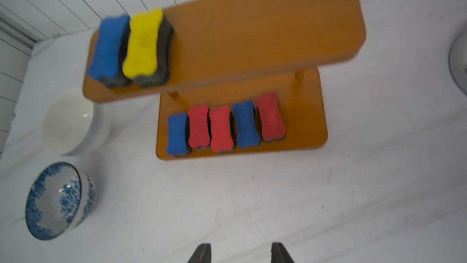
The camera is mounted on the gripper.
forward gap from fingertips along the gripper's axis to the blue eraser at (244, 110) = 214 millimetres
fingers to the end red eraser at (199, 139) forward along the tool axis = 201 millimetres
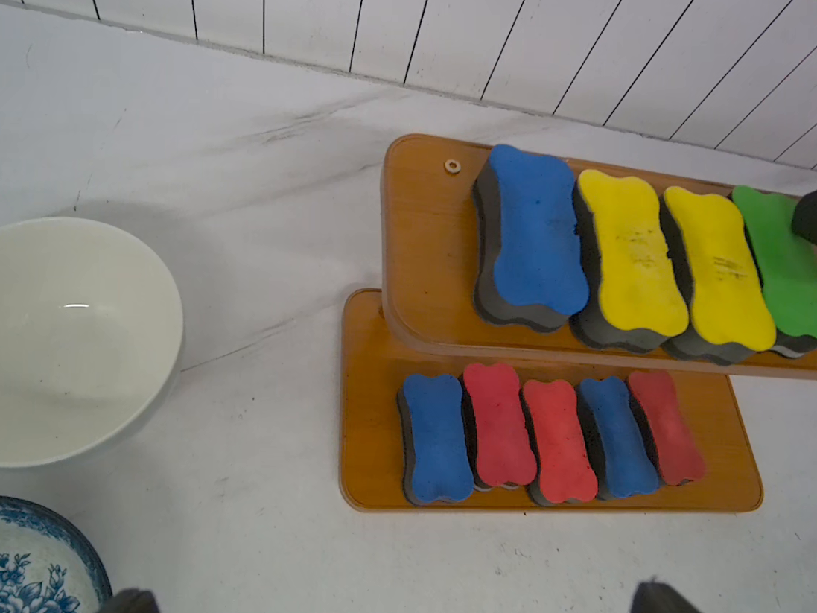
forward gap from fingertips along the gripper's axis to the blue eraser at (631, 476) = 167 millimetres
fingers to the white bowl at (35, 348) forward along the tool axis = 183 millimetres
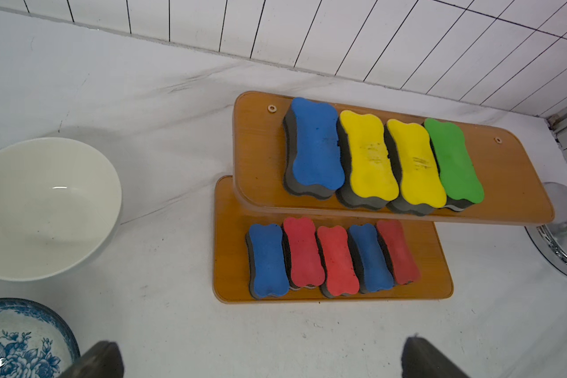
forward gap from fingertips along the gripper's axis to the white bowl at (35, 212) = 183 millimetres
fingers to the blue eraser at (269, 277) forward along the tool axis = 158 millimetres
